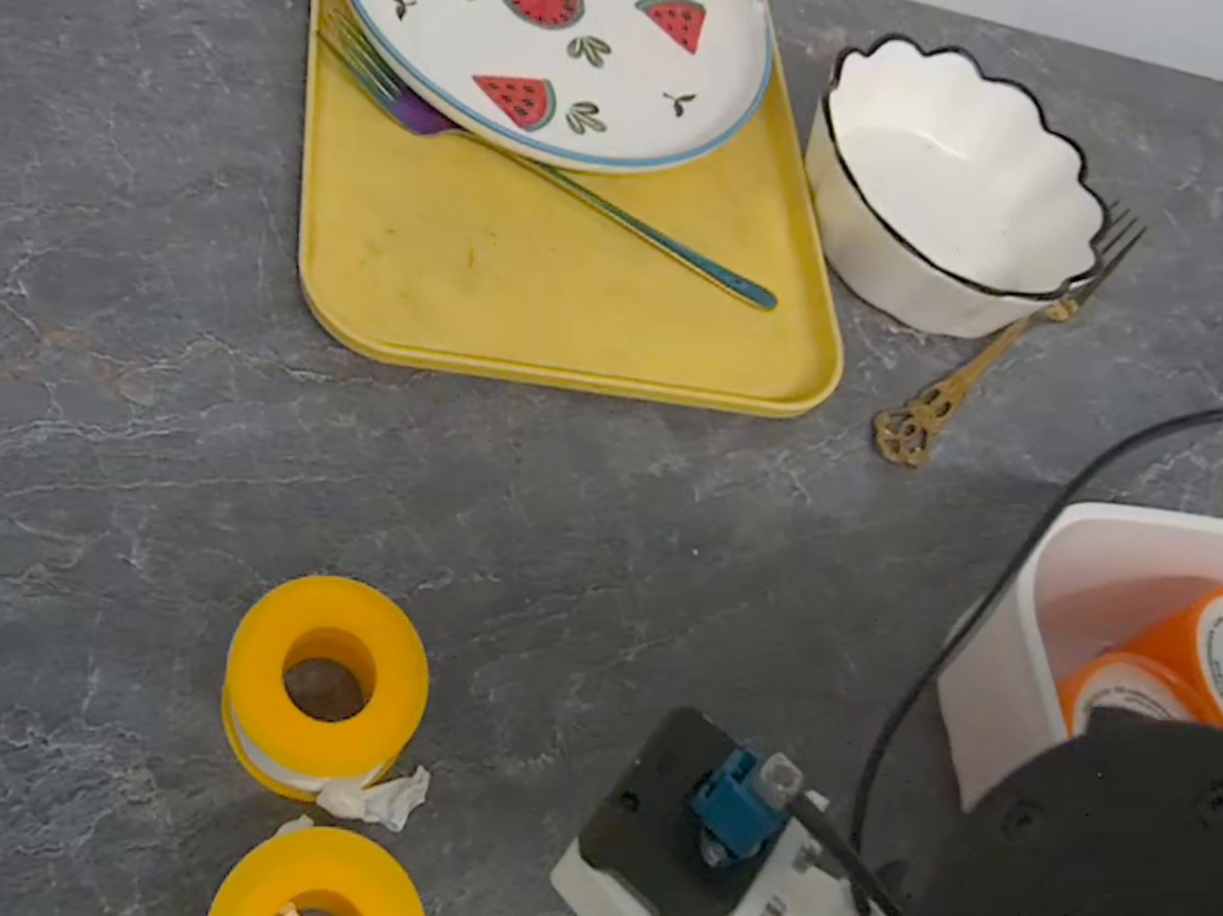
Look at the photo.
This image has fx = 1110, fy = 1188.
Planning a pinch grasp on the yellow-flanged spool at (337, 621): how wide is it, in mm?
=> 57 mm.
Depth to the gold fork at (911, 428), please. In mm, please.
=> 463 mm.
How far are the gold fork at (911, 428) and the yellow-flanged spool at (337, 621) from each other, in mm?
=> 264 mm.
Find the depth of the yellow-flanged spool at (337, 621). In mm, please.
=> 329 mm.
